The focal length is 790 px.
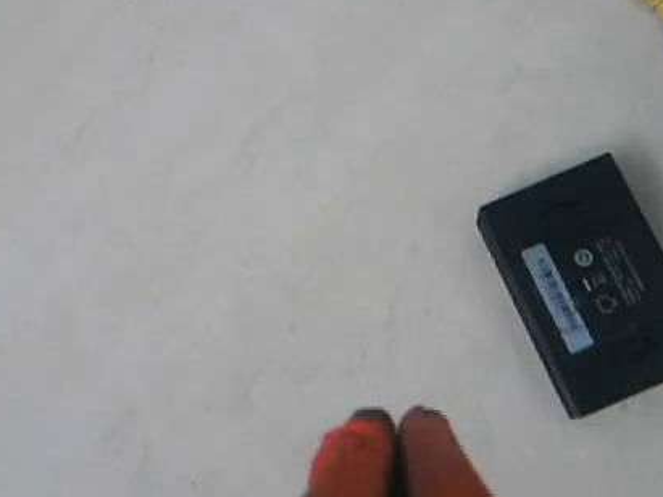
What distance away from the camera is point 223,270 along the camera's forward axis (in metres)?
0.307

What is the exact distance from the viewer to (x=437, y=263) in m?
0.298

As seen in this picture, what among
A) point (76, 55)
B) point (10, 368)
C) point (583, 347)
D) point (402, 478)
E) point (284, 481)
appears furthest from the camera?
point (76, 55)

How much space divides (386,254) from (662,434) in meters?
0.119

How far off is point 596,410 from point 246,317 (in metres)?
0.131

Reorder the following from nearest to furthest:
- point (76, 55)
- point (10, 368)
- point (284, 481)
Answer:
point (284, 481)
point (10, 368)
point (76, 55)

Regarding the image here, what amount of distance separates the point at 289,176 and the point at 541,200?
98 mm

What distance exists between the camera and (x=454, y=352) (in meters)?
0.290

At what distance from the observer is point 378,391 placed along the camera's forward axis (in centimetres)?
29.0

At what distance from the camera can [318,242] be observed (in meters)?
0.305

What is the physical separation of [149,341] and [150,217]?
4.8cm

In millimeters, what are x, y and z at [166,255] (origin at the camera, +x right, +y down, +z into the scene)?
(-63, 3, 311)

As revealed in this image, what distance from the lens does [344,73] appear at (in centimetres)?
32.0

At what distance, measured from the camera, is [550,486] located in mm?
276

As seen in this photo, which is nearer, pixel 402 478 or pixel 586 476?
pixel 402 478

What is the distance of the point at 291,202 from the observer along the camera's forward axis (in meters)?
0.310

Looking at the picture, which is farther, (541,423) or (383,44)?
(383,44)

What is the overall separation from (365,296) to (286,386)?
0.044m

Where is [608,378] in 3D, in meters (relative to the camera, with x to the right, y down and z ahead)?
(0.093, 0.043, 0.259)

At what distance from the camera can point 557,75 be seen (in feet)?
1.014

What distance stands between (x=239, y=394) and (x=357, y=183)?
0.300 feet

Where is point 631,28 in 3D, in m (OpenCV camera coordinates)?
(0.119, -0.088, 0.310)

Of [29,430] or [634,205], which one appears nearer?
[634,205]
